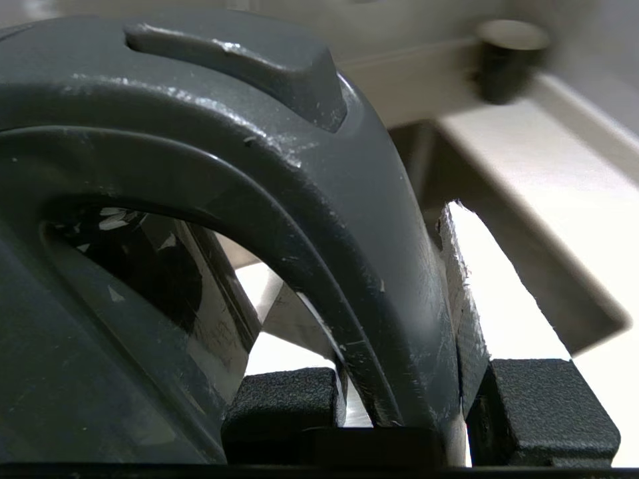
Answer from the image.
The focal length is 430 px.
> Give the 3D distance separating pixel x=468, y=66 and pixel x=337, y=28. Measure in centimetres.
24 centimetres.
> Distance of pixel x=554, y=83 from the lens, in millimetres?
610 millimetres.
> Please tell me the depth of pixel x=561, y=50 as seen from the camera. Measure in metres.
0.59 metres.
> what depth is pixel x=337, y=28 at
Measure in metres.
0.59 metres.
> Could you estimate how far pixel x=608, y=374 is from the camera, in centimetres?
37 centimetres.
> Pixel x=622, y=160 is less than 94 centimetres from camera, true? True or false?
True.
